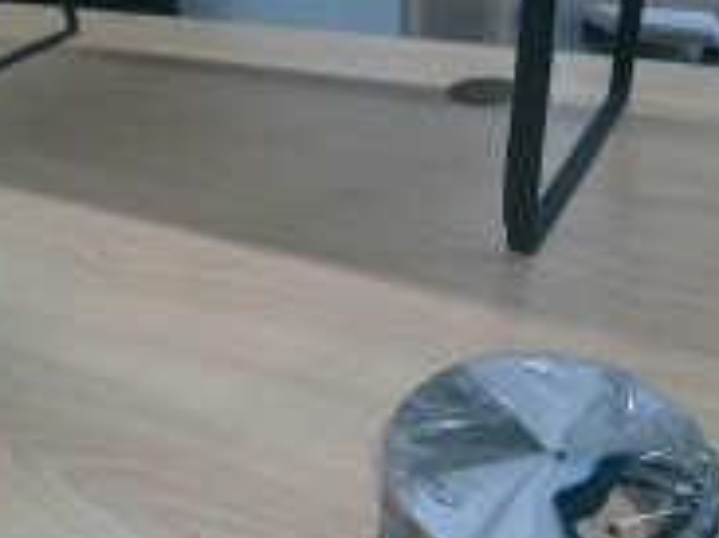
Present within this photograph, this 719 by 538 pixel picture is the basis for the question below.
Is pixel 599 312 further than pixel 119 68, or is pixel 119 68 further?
pixel 119 68

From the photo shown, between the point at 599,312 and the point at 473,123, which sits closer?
the point at 599,312

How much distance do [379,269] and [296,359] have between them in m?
0.08

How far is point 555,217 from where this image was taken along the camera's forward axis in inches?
18.24

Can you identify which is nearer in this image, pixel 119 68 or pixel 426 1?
pixel 119 68

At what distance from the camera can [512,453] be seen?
13.6 centimetres

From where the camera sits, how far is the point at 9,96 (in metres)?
0.69

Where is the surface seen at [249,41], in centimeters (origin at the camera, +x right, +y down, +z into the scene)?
(-10.1, -20.6, 77.3)

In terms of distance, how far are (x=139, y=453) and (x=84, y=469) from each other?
0.070 ft

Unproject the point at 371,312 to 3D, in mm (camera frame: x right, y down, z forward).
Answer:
(4, 20, 396)

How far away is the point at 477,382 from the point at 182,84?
0.58 metres

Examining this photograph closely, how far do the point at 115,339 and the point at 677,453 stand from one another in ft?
0.97

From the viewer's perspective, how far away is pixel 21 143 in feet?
1.96

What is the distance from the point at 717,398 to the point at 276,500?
0.17m

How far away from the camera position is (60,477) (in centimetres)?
31.0

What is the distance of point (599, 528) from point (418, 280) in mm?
294

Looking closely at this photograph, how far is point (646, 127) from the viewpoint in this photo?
561mm

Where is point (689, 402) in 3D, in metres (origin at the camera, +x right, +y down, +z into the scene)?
(0.124, 0.051, 0.335)

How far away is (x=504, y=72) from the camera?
0.66 meters

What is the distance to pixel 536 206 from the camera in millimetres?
428

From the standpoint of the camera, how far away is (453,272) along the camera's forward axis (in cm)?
42.1

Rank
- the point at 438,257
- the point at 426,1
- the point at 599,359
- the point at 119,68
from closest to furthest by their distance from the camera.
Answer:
the point at 599,359, the point at 438,257, the point at 119,68, the point at 426,1

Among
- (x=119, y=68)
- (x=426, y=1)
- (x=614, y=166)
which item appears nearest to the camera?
(x=614, y=166)
